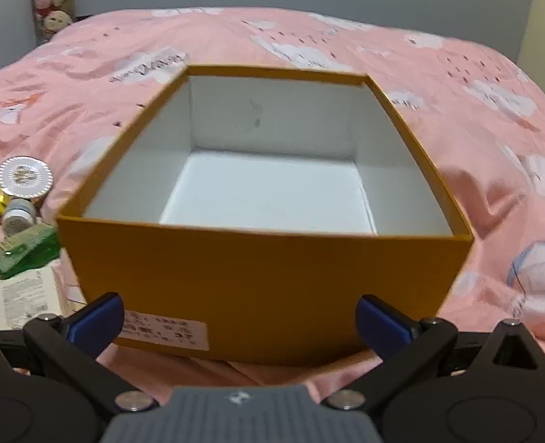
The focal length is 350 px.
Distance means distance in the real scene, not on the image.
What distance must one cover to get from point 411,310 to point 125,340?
0.605ft

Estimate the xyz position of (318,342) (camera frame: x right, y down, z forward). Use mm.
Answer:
(29, 73, 211)

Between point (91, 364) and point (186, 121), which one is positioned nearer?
point (91, 364)

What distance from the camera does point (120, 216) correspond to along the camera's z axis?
0.242 metres

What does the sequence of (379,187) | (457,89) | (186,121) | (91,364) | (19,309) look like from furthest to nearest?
1. (457,89)
2. (186,121)
3. (379,187)
4. (19,309)
5. (91,364)

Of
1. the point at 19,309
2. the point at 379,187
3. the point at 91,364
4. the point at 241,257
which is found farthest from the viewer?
the point at 379,187

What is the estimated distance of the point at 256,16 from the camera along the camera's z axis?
43.69 inches

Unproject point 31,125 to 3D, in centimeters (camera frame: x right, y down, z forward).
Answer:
(-35.5, -14.2, 43.5)

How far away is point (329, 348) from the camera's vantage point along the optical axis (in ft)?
0.708

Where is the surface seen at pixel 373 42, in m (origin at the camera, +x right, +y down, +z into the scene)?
(0.329, -0.560, 1.013)

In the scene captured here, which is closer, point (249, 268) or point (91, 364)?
point (91, 364)

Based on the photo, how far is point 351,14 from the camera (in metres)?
1.896

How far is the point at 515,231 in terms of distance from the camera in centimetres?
28.1

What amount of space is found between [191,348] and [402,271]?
140mm

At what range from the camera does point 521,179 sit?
1.088 feet

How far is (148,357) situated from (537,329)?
0.955ft

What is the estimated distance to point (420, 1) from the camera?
1812 mm

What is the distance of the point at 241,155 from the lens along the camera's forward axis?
442 millimetres

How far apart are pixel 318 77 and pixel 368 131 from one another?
0.086 meters

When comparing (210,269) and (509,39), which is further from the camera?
(509,39)

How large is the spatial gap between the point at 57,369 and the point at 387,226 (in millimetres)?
291

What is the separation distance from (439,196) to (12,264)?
1.180 ft

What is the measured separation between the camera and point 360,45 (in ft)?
3.166
